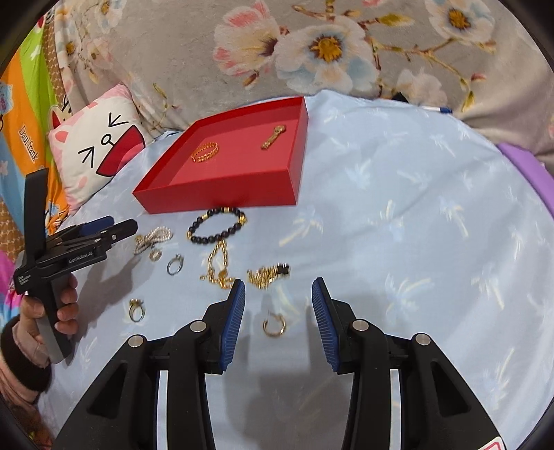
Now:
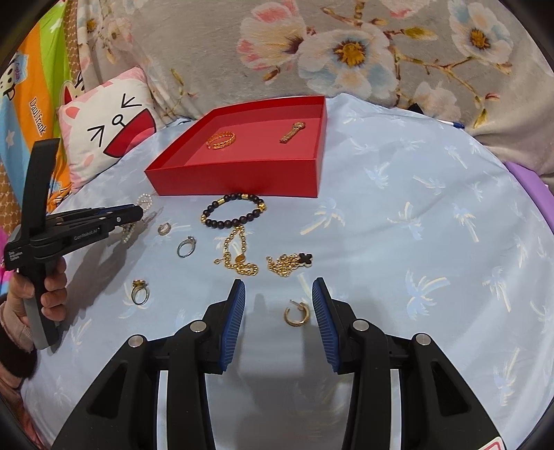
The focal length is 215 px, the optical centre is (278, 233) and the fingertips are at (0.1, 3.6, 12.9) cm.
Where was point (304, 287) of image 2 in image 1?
[281, 298]
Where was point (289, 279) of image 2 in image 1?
[267, 290]
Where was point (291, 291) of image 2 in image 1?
[269, 303]
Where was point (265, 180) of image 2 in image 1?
[246, 191]
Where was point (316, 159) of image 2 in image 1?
[291, 167]
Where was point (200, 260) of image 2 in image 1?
[188, 277]
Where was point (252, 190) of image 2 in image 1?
[234, 203]
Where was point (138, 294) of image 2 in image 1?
[135, 312]
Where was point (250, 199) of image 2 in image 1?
[232, 212]
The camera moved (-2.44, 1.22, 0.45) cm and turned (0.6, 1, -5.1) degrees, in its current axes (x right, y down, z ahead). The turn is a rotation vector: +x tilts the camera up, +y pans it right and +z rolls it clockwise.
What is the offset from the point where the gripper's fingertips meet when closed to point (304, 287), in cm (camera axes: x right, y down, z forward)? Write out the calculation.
In image 1: (281, 298)
Lens distortion: small
Corrected for the turn = (281, 298) rotated by (-0.6, -1, 5.1) degrees = (271, 300)
Disparity in x = 271 − 304 = -33 px
Pixels from centre = 271 − 278 = -7 px
Depth = (focal length × move right − pixels from centre × move ahead) / disparity = (215 × (-2.44) − (-7) × 0.45) / (-33) = (-524.6 − (-3.15)) / (-33) = -521.45 / (-33) = 15.8 cm
Right of the camera ≈ 2.0 cm
Down from the camera ≈ 4.1 cm
From the fingertips = (right, down, depth) − fingertips = (2.0, 4.1, 15.8) − (0.1, 3.6, 12.9) = (1.9, 0.5, 2.9) cm
Would the fingertips close on that exact spot? no
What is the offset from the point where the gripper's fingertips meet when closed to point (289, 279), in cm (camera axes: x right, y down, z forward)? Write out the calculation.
In image 1: (267, 290)
Lens distortion: small
Corrected for the turn = (267, 290) rotated by (-0.6, -1, 5.1) degrees = (258, 291)
Disparity in x = 258 − 289 = -31 px
Pixels from centre = 258 − 278 = -20 px
Depth = (focal length × move right − pixels from centre × move ahead) / disparity = (215 × (-2.44) − (-20) × 0.45) / (-31) = (-524.6 − (-9)) / (-31) = -515.6 / (-31) = 16.6 cm
Right of the camera = (x − centre x) × depth / focal length = (289 − 278) × 16.6 / 215 = 0.8 cm
Down from the camera = (y − centre y) × depth / focal length = (279 − 233) × 16.6 / 215 = 3.6 cm
From the fingertips = (right, down, depth) − fingertips = (0.8, 3.6, 16.6) − (0.1, 3.6, 12.9) = (0.7, 0.0, 3.7) cm
Would the fingertips close on that exact spot? no
